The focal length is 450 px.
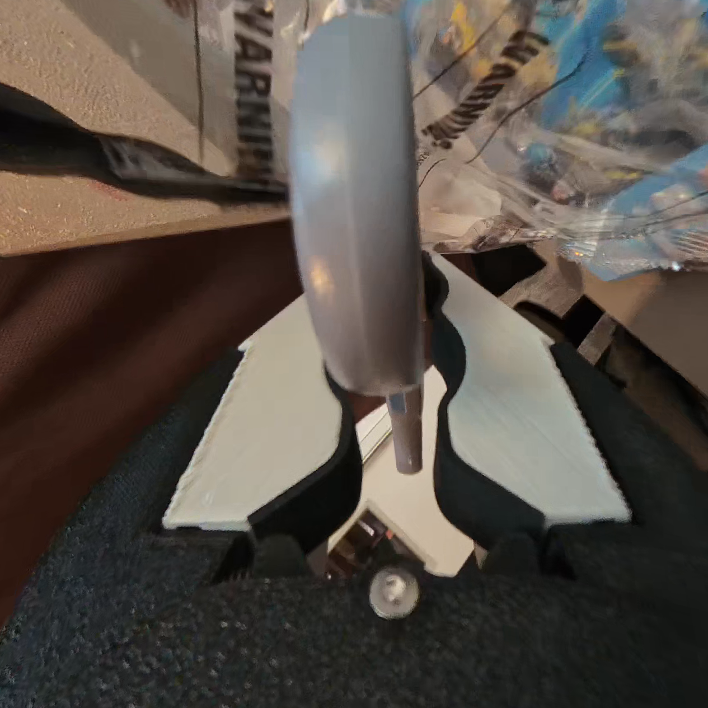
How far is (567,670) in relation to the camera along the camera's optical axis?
4.8cm

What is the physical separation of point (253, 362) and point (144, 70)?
53 millimetres

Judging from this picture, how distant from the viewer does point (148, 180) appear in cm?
8.0

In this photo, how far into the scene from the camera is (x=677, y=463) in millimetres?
69

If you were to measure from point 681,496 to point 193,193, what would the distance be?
9.3 centimetres

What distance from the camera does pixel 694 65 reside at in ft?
0.310

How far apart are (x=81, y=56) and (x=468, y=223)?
0.109 m

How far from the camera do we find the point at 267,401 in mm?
85

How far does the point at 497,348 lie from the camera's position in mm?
93

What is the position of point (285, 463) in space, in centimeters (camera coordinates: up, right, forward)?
(-1.6, -1.0, 7.4)

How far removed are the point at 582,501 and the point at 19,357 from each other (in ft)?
0.636

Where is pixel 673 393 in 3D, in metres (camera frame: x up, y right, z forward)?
(-0.041, 0.342, 0.458)

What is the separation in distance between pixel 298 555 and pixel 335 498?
13 millimetres

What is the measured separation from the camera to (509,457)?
0.072m

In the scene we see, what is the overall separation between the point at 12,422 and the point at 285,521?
0.544 ft

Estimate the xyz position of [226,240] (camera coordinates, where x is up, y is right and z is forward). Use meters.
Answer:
(0.054, -0.058, 0.210)

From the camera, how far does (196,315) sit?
0.687 ft

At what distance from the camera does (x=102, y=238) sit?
0.294 ft
